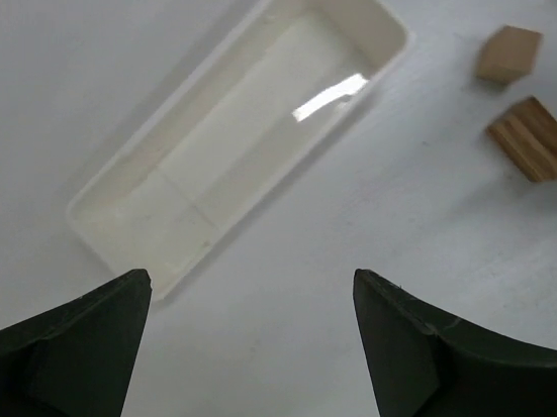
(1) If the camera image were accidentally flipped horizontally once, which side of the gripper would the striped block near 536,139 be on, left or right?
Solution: Left.
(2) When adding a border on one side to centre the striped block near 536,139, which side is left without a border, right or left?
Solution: Left.
